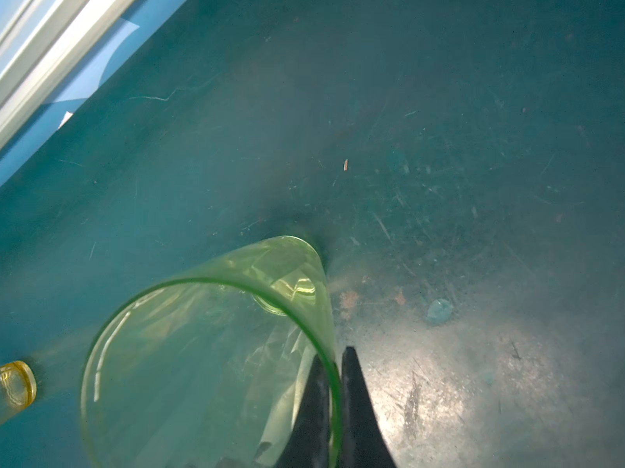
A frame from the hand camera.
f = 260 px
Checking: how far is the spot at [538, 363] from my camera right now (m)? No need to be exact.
The camera is 0.18 meters from the spot at [538, 363].
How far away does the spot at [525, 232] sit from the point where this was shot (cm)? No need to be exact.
Depth: 17 centimeters.
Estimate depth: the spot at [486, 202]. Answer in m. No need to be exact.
Close to 0.17 meters.
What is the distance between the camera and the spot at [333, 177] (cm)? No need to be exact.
It's about 21 centimeters away.
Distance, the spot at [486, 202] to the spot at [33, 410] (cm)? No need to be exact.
Roughly 61 centimeters.
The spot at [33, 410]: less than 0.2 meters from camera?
nope
